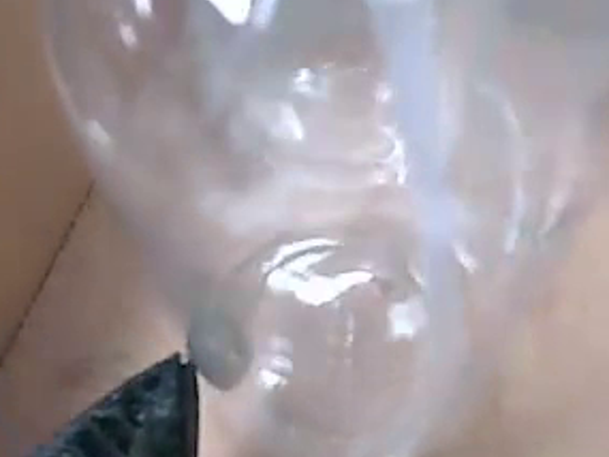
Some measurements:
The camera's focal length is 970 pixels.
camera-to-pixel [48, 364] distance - 143 mm
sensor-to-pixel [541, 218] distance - 150 mm
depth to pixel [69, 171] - 146 mm
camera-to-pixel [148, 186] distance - 151 mm
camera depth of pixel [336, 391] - 139 mm
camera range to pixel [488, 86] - 158 mm
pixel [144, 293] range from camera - 147 mm
